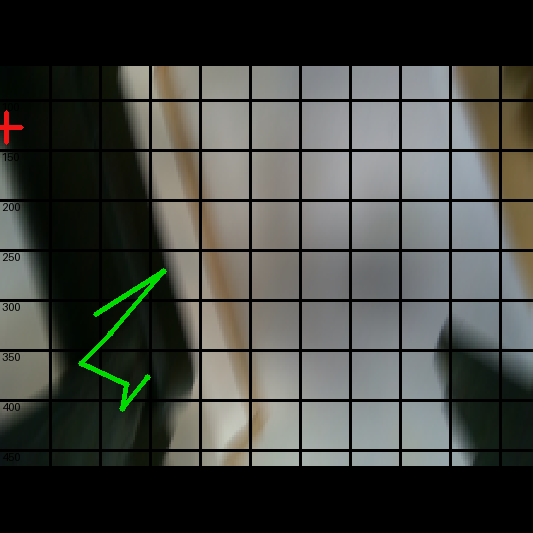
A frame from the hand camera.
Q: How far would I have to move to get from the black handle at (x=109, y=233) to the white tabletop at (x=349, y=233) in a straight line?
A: 15.3 centimeters.
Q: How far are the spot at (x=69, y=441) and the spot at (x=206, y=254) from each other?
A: 20.9 centimeters.
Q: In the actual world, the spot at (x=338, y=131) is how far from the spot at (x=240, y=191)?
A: 8.0 centimeters.
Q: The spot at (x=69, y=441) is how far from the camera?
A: 6.5 centimeters.
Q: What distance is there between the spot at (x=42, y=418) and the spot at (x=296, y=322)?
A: 18.5 centimeters.
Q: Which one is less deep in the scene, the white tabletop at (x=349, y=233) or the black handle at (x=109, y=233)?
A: The black handle.
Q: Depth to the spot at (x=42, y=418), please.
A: 6.4 centimeters.
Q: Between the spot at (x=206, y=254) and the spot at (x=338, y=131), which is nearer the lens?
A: The spot at (x=338, y=131).
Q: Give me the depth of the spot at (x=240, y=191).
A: 24.3 centimeters.
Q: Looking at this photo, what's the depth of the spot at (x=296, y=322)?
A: 23.7 centimeters.
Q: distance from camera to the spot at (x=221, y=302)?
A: 26.6 centimeters.
